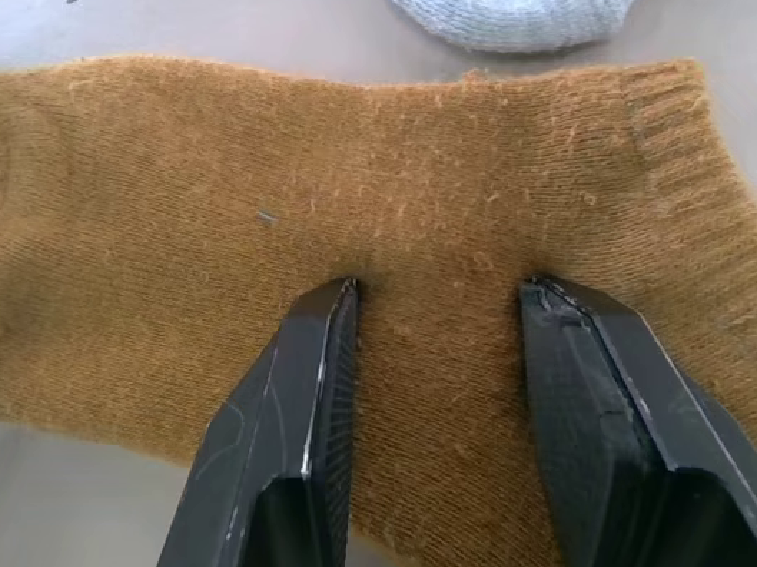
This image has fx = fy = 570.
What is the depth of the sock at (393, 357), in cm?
9.5
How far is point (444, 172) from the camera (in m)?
0.100
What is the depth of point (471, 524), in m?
0.081
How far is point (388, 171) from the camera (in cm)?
10.2
